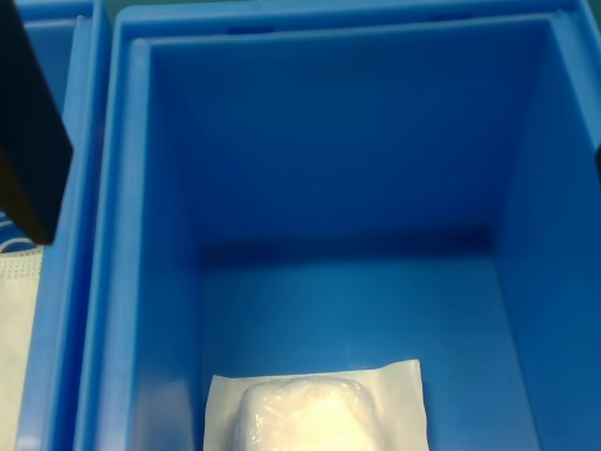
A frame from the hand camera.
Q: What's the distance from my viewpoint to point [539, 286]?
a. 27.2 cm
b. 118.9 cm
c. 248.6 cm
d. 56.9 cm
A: a
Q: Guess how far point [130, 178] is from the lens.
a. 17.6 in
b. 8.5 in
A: b
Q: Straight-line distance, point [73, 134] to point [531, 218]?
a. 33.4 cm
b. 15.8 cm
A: b
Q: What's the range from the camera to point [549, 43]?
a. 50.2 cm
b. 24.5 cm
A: b
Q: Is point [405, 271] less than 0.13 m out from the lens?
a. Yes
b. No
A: b
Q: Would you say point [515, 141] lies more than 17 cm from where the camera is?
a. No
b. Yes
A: b
